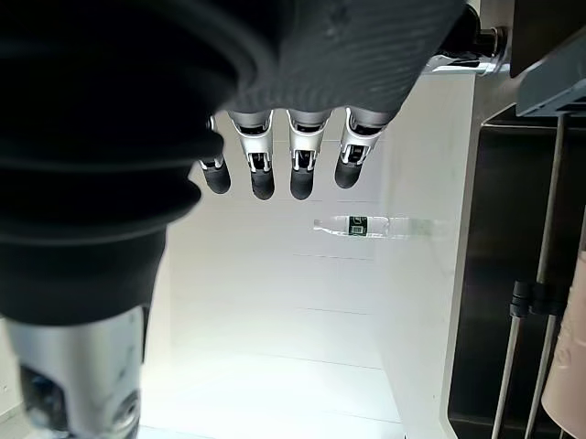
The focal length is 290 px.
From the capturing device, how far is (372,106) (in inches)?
3.78

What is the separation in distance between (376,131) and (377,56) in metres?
0.066

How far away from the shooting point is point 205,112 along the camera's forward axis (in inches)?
2.66

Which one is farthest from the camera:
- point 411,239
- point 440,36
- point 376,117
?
point 411,239

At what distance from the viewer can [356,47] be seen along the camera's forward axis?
0.229ft

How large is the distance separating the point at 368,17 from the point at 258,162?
0.102 meters

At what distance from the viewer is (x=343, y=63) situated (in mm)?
75

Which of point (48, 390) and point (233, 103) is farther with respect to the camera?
point (233, 103)

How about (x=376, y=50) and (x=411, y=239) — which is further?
(x=411, y=239)

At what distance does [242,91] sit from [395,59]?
4.1 centimetres

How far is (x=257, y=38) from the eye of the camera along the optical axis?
0.061 metres

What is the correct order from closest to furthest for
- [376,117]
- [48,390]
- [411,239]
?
[48,390] < [376,117] < [411,239]

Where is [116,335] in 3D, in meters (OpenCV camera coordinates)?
(-0.034, 0.020, 0.059)

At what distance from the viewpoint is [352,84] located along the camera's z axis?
0.084m

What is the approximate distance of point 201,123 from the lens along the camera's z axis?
65 mm

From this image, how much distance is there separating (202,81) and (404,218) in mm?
627

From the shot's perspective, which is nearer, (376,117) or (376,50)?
(376,50)

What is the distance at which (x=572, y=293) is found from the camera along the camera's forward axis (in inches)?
7.28

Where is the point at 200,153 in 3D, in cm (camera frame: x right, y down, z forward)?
(-1.9, -1.9, 6.7)

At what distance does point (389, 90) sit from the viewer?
8.8 cm

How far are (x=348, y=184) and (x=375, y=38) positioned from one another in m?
0.124

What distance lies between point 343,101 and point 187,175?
0.056 metres

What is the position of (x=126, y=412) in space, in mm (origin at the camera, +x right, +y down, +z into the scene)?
(-35, 40, 65)
